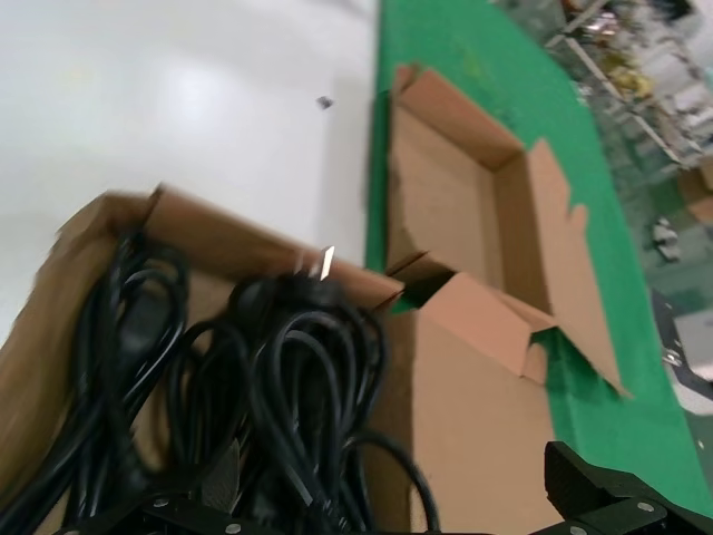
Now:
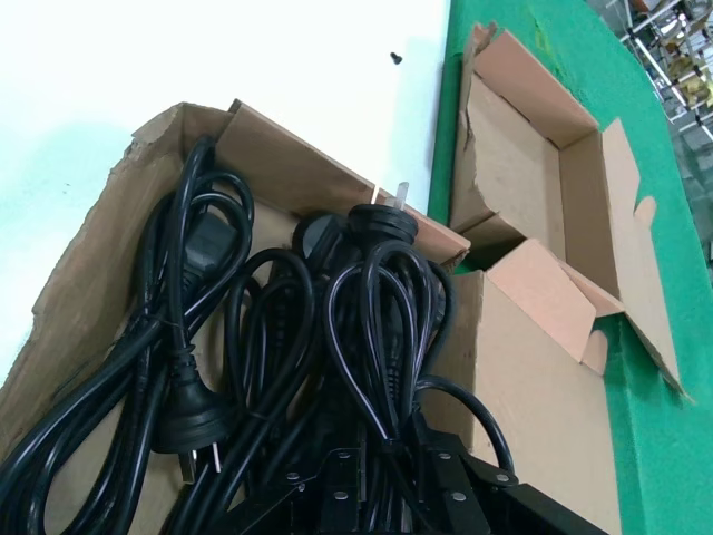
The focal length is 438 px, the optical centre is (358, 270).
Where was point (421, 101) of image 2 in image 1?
[353, 142]
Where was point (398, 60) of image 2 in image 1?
[326, 105]
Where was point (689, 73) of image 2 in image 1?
[620, 68]
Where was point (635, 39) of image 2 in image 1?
[569, 38]
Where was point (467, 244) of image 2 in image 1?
[400, 286]
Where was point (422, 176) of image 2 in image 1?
[357, 216]
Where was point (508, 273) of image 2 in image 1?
[441, 308]
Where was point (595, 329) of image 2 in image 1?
[533, 343]
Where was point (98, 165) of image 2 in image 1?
[28, 256]
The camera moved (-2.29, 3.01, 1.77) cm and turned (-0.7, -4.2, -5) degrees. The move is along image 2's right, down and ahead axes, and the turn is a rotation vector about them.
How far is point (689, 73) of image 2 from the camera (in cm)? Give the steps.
Same point in image 1: (620, 68)
Lens distortion: small
Without the rotation = (620, 68) rotated by (0.7, 4.2, 5) degrees = (686, 78)
Parallax in y = 78 − 73 = 5 px, too small to triangulate
Estimated depth ≈ 395.5 cm
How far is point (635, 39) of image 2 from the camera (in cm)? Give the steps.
Same point in image 1: (569, 38)
Lens distortion: small
Without the rotation = (569, 38) rotated by (0.7, 4.2, 5) degrees = (633, 43)
Parallax in y = 43 − 39 = 4 px, too small to triangulate
Estimated depth ≈ 410.1 cm
